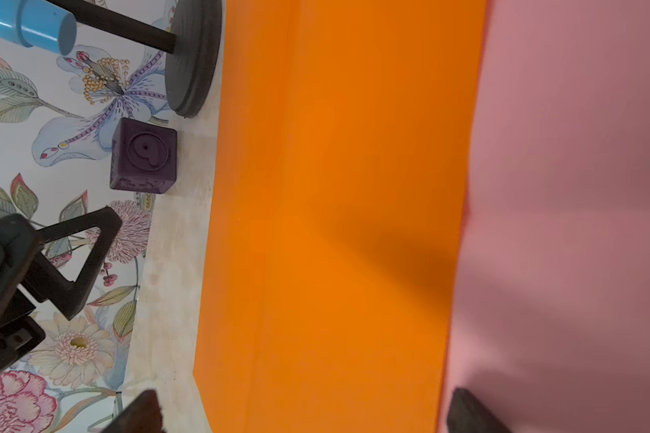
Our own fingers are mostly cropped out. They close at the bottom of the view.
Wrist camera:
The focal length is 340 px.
left or right from the gripper to the block = Left
left or right from the gripper to the orange sheet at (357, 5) = Right
depth reading for the orange sheet = 0.134 metres
Hand cam up/down from the gripper's centerline for the orange sheet = Up
the block depth from viewpoint = 0.341 metres
